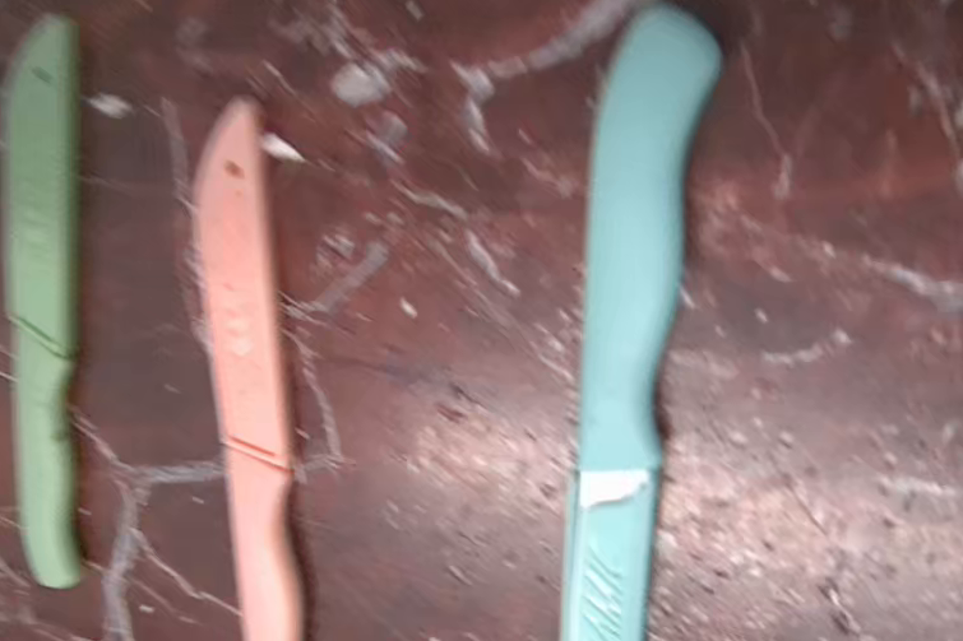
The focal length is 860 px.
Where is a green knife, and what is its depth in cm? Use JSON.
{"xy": [37, 129], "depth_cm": 22.6}
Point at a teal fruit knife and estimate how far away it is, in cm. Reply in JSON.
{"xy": [666, 65], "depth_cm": 15.2}
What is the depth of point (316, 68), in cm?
19.1
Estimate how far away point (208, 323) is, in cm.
23.0
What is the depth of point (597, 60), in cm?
16.5
